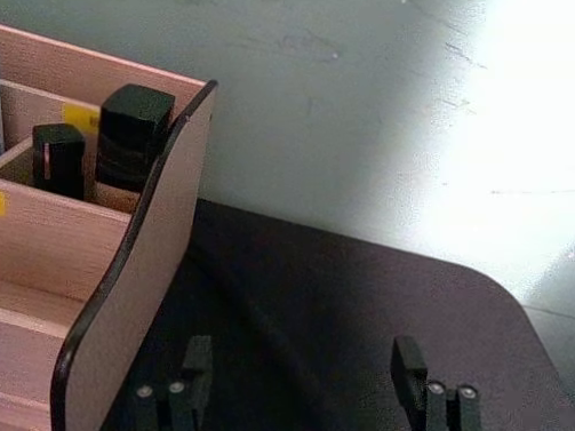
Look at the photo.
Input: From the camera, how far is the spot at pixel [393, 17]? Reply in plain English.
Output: It's about 335mm away.
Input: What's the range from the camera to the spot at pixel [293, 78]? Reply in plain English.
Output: Its depth is about 365mm.
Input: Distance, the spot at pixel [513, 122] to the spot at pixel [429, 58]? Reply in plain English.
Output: I'd say 93mm.
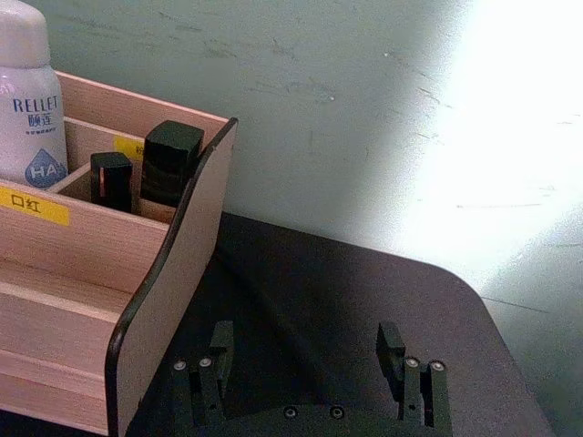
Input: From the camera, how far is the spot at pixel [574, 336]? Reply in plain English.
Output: It's about 505mm away.
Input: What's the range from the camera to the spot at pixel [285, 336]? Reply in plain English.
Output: Its depth is about 290mm.
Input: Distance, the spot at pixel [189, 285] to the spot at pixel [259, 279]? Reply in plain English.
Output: I'd say 82mm.
